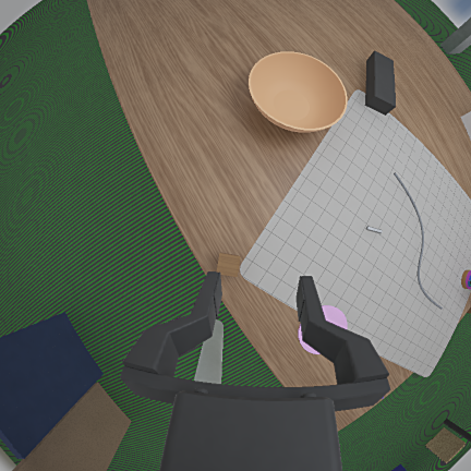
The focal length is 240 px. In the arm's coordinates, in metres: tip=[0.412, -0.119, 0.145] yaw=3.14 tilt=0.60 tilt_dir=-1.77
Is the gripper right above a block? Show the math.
Block: pixel (228, 264)
Spot straight below the gripper: (239, 259)
Gap right in the image ~ -0.017 m
Gap up in the image ~ -0.006 m
Image right, in the arm's axes = (cos(yaw), sin(yaw)) = (cos(3.14), sin(3.14)) = (-1.000, 0.002)
Image up, in the arm's axes = (-sin(yaw), cos(yaw)) = (-0.002, -1.000)
Move = gap right * image right + gap up * image up = -0.017 * (-1.000, 0.002) + (-0.006) * (-0.002, -1.000) = (0.017, 0.006) m
Target = tip + move = (0.412, -0.119) + (0.017, 0.006) = (0.429, -0.113) m
Distance to move = sqrt(0.017**2 + 0.006**2) = 0.018 m
Lined up (within 0.02 m)? 0.018 < 0.02, so yes
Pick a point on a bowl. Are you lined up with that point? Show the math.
Bowl: pixel (297, 92)
Spot straight below the gripper: (239, 259)
Gap right in the image ~ 0.087 m
Gap up in the image ~ 0.308 m
Image right, in the arm's axes = (cos(yaw), sin(yaw)) = (cos(3.14), sin(3.14)) = (-1.000, 0.002)
Image up, in the arm's axes = (-sin(yaw), cos(yaw)) = (-0.002, -1.000)
Move = gap right * image right + gap up * image up = 0.087 * (-1.000, 0.002) + 0.308 * (-0.002, -1.000) = (-0.088, -0.308) m
Target = tip + move = (0.412, -0.119) + (-0.088, -0.308) = (0.324, -0.427) m
Distance to move = sqrt((-0.088)**2 + (-0.308)**2) = 0.320 m
Lined up (within 0.02 m)? 0.320 >= 0.02, so no
